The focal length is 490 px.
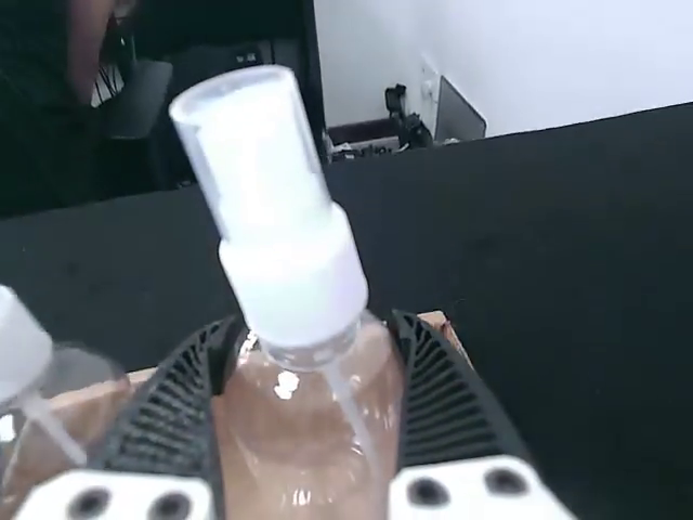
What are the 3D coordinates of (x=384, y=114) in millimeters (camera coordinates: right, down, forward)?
(161, -494, 1763)

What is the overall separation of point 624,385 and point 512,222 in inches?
4.21

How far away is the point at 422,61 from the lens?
1418 millimetres

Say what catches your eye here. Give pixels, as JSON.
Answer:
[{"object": "capped bottle", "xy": [290, 434]}, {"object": "cardboard box", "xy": [446, 323]}]

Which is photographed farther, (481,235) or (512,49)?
(512,49)

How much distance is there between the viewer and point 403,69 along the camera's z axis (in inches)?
63.97

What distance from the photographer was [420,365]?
107 millimetres

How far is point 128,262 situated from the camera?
0.290 meters

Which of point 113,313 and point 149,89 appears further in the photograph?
point 149,89

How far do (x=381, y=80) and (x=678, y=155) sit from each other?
4.845 ft

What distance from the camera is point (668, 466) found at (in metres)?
0.182

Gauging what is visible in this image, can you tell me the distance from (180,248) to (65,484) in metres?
0.228

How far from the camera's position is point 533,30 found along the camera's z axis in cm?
81.6

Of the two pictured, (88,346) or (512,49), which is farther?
(512,49)

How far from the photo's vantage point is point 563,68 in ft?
2.483

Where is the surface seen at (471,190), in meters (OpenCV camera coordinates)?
(0.082, -0.039, 0.307)

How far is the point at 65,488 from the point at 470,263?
222 mm

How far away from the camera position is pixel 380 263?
0.891ft
